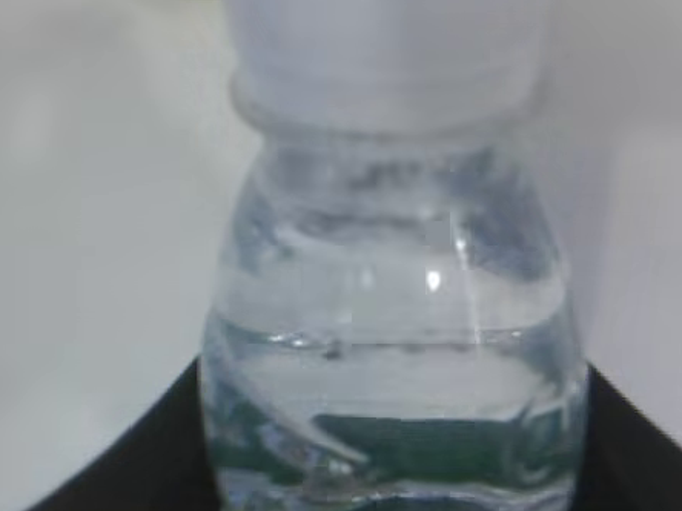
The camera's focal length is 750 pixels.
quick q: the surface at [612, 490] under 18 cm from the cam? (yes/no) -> Yes
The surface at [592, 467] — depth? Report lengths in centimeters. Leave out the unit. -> 8.8
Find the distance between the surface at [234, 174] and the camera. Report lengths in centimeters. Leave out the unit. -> 29.3
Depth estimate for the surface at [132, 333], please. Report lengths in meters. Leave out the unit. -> 0.296
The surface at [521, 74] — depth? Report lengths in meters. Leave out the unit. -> 0.289
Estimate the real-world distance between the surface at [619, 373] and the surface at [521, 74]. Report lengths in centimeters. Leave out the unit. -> 11.8
